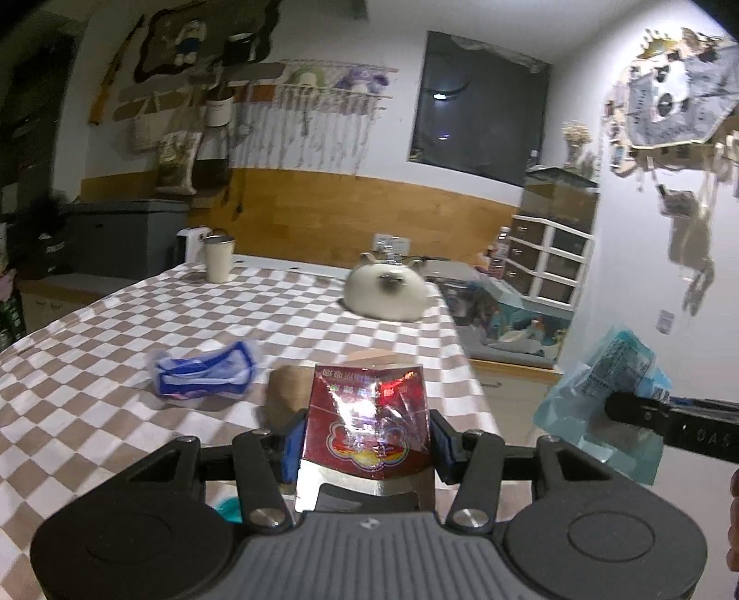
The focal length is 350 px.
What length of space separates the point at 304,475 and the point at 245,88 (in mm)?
1884

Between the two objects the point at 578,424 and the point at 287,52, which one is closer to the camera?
the point at 578,424

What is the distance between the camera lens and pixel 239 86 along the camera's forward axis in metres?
1.325

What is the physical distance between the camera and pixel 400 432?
12.6 cm

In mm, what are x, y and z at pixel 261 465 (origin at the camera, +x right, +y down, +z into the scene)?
(-27, 33, 81)

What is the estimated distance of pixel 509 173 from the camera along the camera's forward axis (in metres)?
1.495

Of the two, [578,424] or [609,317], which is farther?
[609,317]

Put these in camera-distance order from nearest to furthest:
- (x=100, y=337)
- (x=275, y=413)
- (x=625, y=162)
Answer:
(x=275, y=413) < (x=100, y=337) < (x=625, y=162)

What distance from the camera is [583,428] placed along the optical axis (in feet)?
0.621

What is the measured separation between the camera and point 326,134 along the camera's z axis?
1.441 m

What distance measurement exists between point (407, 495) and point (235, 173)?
1.796m

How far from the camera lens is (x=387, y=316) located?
671 mm

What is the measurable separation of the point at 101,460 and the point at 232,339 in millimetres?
294

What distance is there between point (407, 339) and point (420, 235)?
112.0cm

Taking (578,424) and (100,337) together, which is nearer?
(578,424)

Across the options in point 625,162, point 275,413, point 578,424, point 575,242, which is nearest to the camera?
point 578,424

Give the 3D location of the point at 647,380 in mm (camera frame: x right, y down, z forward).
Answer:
(174, 27, 164)

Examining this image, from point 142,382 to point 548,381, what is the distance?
1.260m

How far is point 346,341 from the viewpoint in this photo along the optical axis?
0.550 m

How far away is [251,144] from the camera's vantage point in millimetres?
1464

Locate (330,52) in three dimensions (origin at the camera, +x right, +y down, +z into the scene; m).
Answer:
(-0.188, -1.393, 1.257)

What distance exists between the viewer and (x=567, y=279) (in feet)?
3.534

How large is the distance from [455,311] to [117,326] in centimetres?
116.3
